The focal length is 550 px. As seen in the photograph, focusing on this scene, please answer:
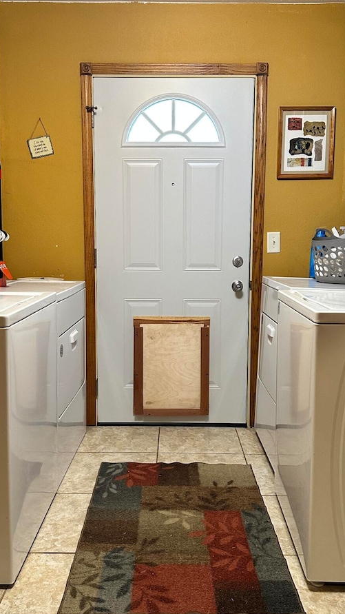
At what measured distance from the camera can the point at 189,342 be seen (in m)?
3.22

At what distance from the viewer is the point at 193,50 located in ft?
9.99

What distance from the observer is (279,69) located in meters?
3.06

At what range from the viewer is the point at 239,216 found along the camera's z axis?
317 cm

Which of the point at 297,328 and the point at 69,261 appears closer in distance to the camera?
the point at 297,328

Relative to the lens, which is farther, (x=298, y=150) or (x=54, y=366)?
(x=298, y=150)

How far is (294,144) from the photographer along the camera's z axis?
311 cm

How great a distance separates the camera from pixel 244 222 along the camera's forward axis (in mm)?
3173

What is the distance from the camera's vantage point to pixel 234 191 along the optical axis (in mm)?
3149

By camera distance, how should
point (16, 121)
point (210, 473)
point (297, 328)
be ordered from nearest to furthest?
point (297, 328) < point (210, 473) < point (16, 121)

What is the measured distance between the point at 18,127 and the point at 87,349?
1326mm

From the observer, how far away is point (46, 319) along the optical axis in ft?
7.27

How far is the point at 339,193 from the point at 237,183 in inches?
23.0

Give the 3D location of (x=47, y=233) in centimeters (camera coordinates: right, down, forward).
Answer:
(-72, -42, 319)

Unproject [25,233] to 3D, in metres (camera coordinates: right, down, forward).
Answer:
(-0.85, -0.43, 3.19)

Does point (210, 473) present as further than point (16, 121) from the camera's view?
No

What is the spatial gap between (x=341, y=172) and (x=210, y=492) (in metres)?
1.89

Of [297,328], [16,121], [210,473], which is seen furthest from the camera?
[16,121]

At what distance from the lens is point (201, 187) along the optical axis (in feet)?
10.3

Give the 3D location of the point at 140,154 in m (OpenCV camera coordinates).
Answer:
(-0.18, -0.87, 3.11)

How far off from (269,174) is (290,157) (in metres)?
0.15

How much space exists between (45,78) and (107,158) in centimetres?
55

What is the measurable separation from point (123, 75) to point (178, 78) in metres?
0.31
